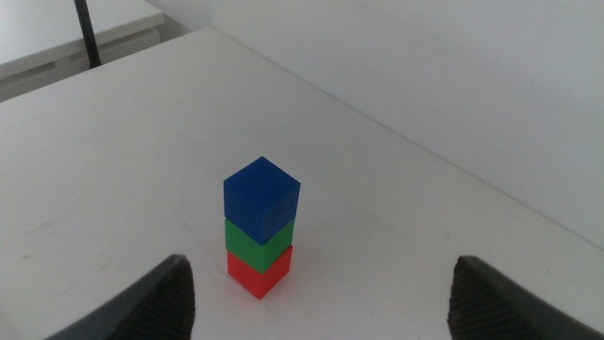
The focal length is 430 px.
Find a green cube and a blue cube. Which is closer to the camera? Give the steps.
Green cube: pixel (259, 255), depth: about 41.7 cm
Blue cube: pixel (260, 188), depth: about 37.9 cm
Comparison: 37.9 < 41.7
Answer: blue cube
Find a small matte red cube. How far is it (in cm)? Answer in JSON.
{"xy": [259, 282], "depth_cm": 45.4}
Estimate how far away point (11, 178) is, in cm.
55.8
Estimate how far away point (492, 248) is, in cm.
56.4
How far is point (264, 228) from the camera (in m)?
0.382
